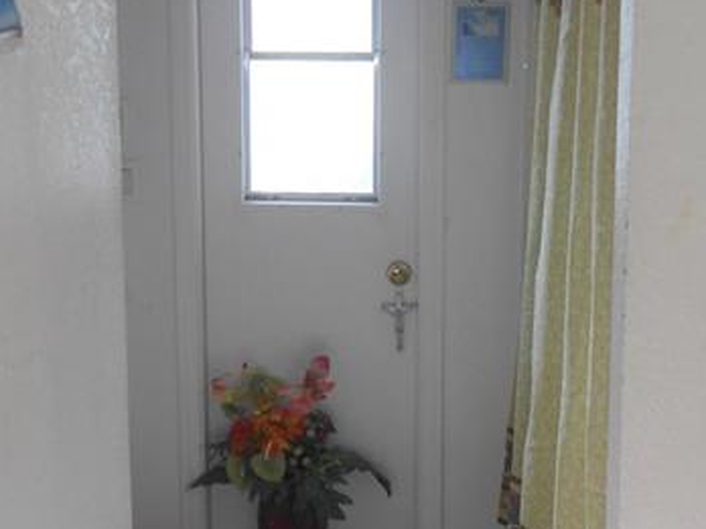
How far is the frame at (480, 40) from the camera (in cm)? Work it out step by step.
Endpoints: (481, 0), (479, 82)
True span ~ 22.6 cm
Apparent span = sqrt((481 - 479)**2 + (82 - 0)**2) = 82 px
Focal length ~ 1170 px
Depth = focal length * true span / apparent span = 1170 * 22.6 / 82 = 322.5 cm
